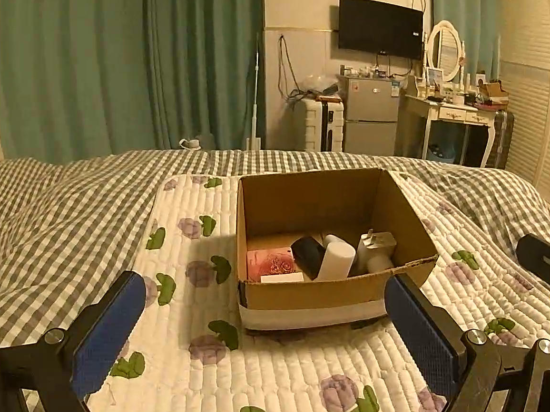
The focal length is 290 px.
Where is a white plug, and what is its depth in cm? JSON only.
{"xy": [378, 244], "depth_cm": 36.5}
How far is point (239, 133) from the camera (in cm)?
233.3
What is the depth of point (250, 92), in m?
2.194
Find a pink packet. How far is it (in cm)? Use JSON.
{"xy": [270, 261], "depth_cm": 40.1}
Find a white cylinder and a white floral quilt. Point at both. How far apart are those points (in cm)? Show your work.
White cylinder: at (337, 259), depth ~ 29.2 cm
White floral quilt: at (275, 389), depth ~ 24.1 cm
Gap in the image plane ~ 14.1 cm
Depth gap = 29.2 - 24.1 = 5.1 cm
Straight-line distance = sqrt(gap in the image plane**2 + depth gap**2) = sqrt(14.1**2 + 5.1**2) = 15.0 cm
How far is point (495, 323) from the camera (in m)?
0.251
